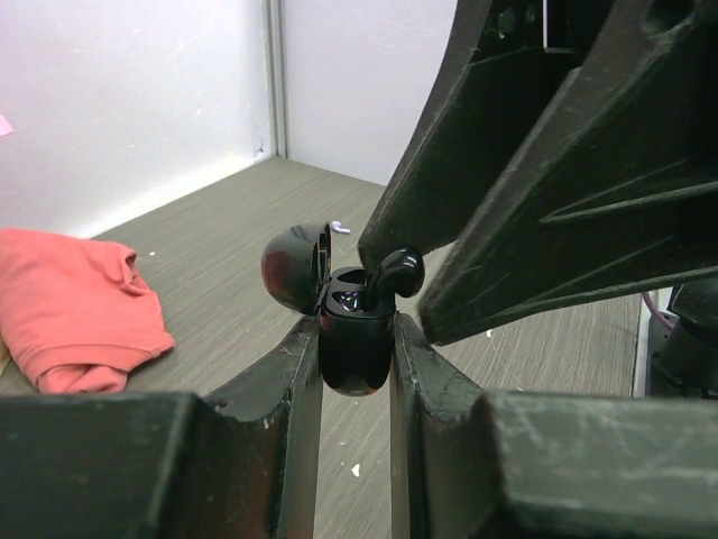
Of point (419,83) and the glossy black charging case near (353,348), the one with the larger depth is point (419,83).
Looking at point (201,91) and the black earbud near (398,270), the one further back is point (201,91).
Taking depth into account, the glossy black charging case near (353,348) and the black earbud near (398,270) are 1 inch apart.
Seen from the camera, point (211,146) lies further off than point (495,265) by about 28 inches.
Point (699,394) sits 17 inches from the camera.
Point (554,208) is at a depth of 4 inches.
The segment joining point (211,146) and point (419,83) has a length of 15 inches.
